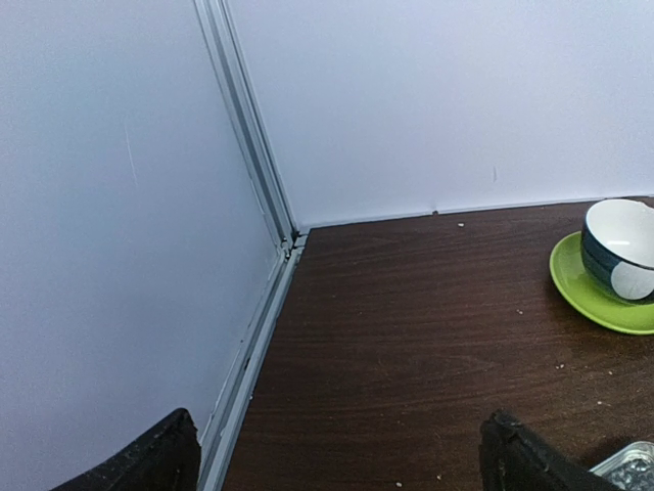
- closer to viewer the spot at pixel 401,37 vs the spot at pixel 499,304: spot at pixel 499,304
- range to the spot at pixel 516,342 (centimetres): 25.3
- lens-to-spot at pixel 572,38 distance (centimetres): 30.3
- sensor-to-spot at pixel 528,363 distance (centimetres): 23.3
